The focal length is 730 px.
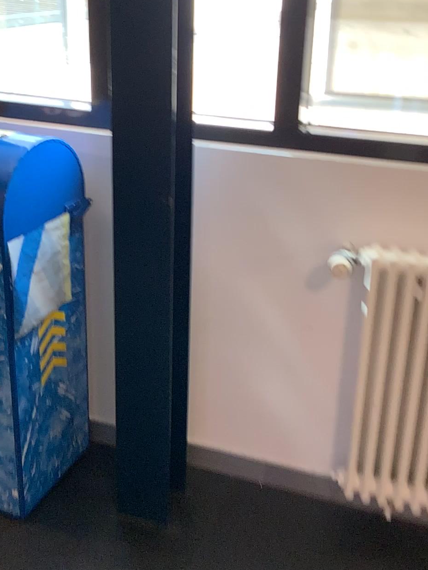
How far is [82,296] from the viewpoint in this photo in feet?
7.15

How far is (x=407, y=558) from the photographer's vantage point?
82.6 inches

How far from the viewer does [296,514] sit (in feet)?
7.38

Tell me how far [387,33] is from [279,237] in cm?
62

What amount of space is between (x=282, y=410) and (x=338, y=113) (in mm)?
890

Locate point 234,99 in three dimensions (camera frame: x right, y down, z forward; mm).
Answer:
(56, -499, 1942)

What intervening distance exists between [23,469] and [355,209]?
1144mm

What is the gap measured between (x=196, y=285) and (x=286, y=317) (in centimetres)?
28

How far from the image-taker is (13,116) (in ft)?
7.14

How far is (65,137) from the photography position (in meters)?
2.07

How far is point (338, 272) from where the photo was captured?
1.98m

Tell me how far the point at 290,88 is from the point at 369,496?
3.90ft

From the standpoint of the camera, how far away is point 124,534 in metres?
2.15

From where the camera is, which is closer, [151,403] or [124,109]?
[124,109]

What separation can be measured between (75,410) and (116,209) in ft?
2.63

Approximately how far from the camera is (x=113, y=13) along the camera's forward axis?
1.64m

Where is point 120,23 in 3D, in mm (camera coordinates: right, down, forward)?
(-213, -594, 1628)

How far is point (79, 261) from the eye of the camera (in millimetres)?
2151

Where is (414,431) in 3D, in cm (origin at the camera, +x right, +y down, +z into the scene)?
(55, 40, 205)
